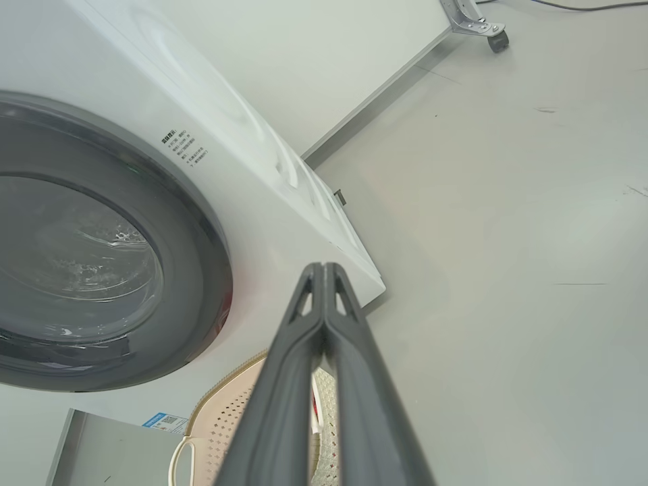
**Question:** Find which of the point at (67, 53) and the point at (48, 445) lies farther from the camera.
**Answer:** point at (48, 445)

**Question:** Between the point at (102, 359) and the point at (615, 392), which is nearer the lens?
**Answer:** point at (615, 392)

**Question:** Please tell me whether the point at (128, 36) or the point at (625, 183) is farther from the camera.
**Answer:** point at (625, 183)

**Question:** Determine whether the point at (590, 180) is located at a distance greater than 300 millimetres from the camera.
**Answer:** Yes

